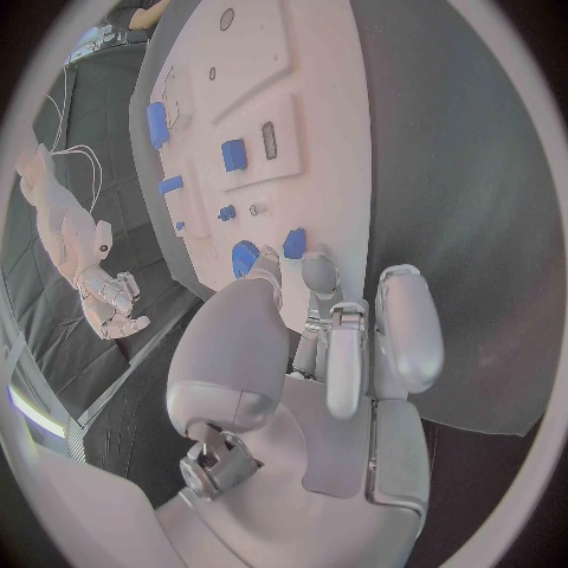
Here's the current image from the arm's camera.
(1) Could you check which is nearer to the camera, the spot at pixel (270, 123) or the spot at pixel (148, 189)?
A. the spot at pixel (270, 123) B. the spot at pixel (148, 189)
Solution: A.
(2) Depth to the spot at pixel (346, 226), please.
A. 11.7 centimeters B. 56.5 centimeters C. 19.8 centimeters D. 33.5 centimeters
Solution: A.
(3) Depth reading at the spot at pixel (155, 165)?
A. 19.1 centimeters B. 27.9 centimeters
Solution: B.
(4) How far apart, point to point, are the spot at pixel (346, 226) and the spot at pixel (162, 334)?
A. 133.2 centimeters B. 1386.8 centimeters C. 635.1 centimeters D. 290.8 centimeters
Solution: A.
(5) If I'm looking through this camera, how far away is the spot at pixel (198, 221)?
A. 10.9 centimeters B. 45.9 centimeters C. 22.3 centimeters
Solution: C.
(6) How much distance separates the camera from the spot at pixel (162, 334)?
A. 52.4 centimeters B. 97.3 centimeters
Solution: B.
